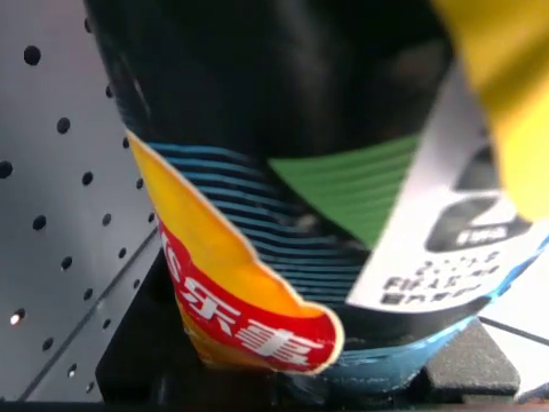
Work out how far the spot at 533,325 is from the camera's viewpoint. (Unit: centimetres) 23.8 centimetres from the camera.
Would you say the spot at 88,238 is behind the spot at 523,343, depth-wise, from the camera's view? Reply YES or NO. NO
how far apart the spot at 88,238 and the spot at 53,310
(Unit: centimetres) Close to 3.0 centimetres.
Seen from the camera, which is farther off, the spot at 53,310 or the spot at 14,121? I'd go with the spot at 53,310.
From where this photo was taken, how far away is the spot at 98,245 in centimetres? It's roughly 15.7 centimetres from the lens.
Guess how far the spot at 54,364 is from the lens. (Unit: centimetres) Roughly 15.0 centimetres from the viewpoint.
